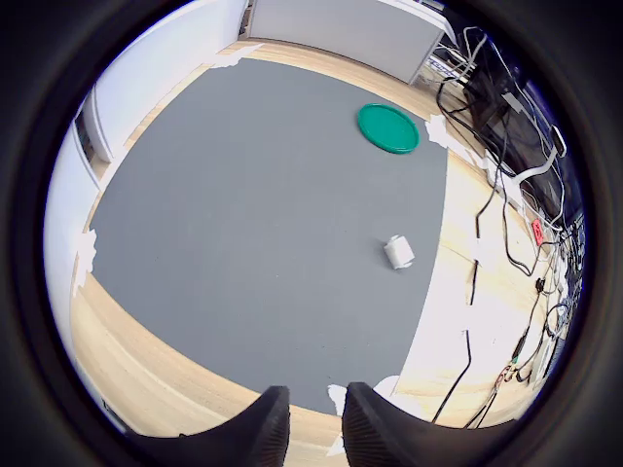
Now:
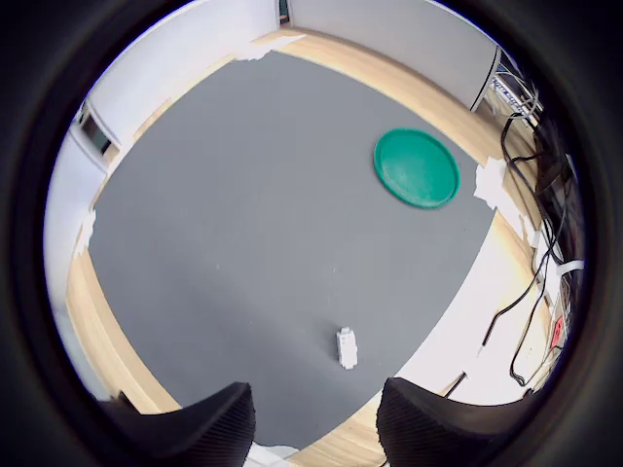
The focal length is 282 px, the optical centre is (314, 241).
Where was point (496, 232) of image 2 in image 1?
[453, 162]
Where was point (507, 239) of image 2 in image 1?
[462, 166]
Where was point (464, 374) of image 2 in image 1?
[476, 261]
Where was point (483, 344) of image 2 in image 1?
[478, 237]
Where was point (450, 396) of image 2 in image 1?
[476, 282]
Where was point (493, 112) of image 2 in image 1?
[426, 82]
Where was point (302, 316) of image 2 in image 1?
[356, 239]
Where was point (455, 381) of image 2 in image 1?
[473, 269]
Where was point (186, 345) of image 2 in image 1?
[261, 308]
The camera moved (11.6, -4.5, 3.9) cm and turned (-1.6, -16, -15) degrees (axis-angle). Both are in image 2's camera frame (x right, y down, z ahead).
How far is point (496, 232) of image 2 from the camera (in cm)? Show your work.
In image 1: (453, 162)
Lens distortion: too large to triangulate
Depth by eye ≈ 21.1 cm
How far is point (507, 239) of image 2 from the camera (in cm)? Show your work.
In image 1: (462, 166)
Lens distortion: too large to triangulate
Depth by eye ≈ 20.8 cm
